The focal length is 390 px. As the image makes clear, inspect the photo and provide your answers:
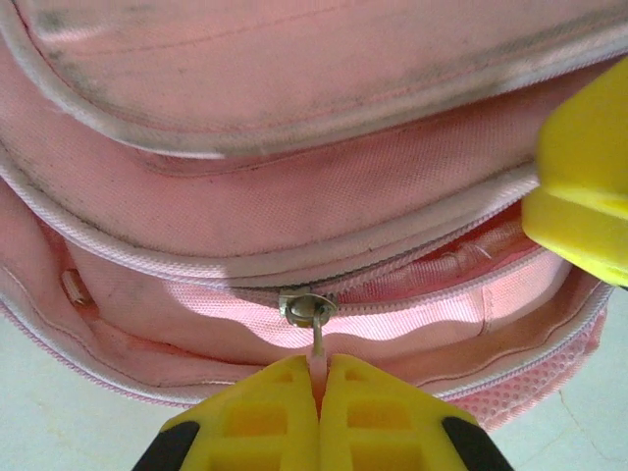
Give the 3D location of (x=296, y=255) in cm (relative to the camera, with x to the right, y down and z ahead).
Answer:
(-0.4, 0.5, 8.7)

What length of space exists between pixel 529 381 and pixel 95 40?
0.15 m

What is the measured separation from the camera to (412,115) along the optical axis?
0.08 m

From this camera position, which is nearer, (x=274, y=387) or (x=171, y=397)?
(x=274, y=387)

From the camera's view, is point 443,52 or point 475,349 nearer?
point 443,52

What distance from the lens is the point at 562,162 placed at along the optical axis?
0.07m

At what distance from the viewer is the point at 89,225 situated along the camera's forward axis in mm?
86

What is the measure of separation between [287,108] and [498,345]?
9.1 cm

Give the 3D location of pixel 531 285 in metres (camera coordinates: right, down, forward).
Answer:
(0.061, 0.014, 0.109)

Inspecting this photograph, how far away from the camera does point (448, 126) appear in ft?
0.29

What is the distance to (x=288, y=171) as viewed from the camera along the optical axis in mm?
91

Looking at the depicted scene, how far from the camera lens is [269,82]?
0.273 ft

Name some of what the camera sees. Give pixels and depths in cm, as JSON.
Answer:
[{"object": "metal slider", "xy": [307, 309], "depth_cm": 9.1}]

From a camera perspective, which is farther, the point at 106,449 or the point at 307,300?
the point at 106,449

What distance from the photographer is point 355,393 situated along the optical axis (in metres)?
0.07

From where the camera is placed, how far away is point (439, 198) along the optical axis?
8.6 cm

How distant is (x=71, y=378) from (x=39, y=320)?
77 millimetres
